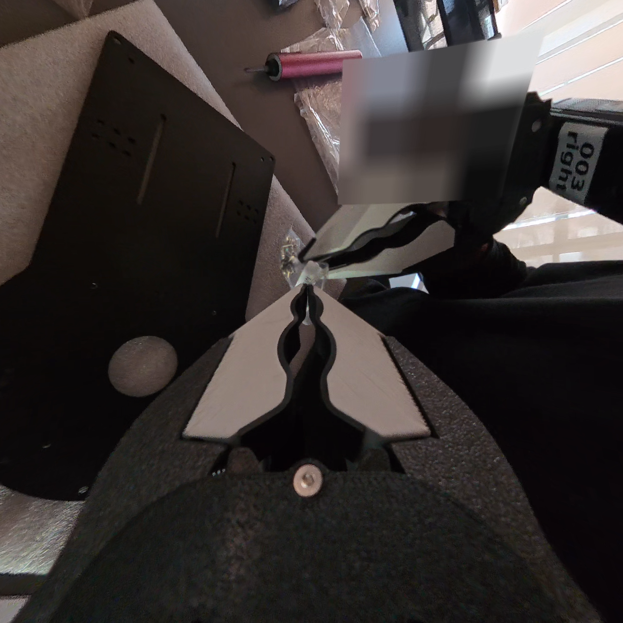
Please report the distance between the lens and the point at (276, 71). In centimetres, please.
~24.6 centimeters

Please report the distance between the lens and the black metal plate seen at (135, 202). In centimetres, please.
~17.2 centimeters

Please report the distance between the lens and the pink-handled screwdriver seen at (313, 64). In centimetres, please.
~27.1 centimeters

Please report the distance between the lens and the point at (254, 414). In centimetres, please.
~6.8 centimeters

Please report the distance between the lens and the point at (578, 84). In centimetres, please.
~276.6 centimeters

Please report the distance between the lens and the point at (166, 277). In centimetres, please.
~18.5 centimeters

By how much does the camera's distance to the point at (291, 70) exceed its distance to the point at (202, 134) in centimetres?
~5.1 centimeters

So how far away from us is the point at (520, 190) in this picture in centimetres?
~16.8 centimeters

